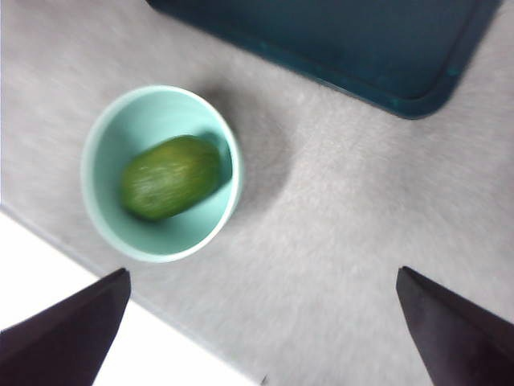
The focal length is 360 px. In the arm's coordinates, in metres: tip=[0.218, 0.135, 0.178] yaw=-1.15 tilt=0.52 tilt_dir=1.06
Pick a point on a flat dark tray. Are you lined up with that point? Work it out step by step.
Flat dark tray: at (345, 41)
Where the gripper would land: (330, 239)
Error right in the picture: about 0.011 m
Error up in the picture: about 0.147 m
Picture right, in the arm's axes = (cos(yaw), sin(yaw)) = (cos(-1.15), sin(-1.15)) = (0.408, -0.913)
Picture up, in the arm's axes = (-sin(yaw), cos(yaw)) = (0.913, 0.408)
Move = error right * picture right + error up * picture up = 0.011 * (0.408, -0.913) + 0.147 * (0.913, 0.408) = (0.139, 0.050) m
New position = tip + move = (0.218, 0.135) + (0.139, 0.050) = (0.357, 0.185) m
Length of the move = sqrt(0.139^2 + 0.050^2) = 0.148 m
Lined up (within 0.02 m)? 0.148 >= 0.02, so no
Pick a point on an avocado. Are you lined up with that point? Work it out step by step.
Avocado: at (170, 178)
Where the gripper would land: (330, 239)
Error right in the picture: about -0.104 m
Error up in the picture: about 0.043 m
Picture right, in the arm's axes = (cos(yaw), sin(yaw)) = (cos(-1.15), sin(-1.15)) = (0.408, -0.913)
Picture up, in the arm's axes = (-sin(yaw), cos(yaw)) = (0.913, 0.408)
Move = error right * picture right + error up * picture up = -0.104 * (0.408, -0.913) + 0.043 * (0.913, 0.408) = (-0.003, 0.112) m
New position = tip + move = (0.218, 0.135) + (-0.003, 0.112) = (0.215, 0.247) m
Length of the move = sqrt((-0.003)^2 + 0.112^2) = 0.112 m
Lined up (within 0.02 m)? 0.112 >= 0.02, so no
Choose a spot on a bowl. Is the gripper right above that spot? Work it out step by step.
Bowl: at (105, 137)
Where the gripper would land: (330, 239)
Error right in the picture: about -0.158 m
Error up in the picture: about 0.074 m
Picture right, in the arm's axes = (cos(yaw), sin(yaw)) = (cos(-1.15), sin(-1.15)) = (0.408, -0.913)
Picture up, in the arm's axes = (-sin(yaw), cos(yaw)) = (0.913, 0.408)
Move = error right * picture right + error up * picture up = -0.158 * (0.408, -0.913) + 0.074 * (0.913, 0.408) = (0.003, 0.174) m
New position = tip + move = (0.218, 0.135) + (0.003, 0.174) = (0.221, 0.309) m
Length of the move = sqrt(0.003^2 + 0.174^2) = 0.174 m
Lined up (within 0.02 m)? 0.174 >= 0.02, so no
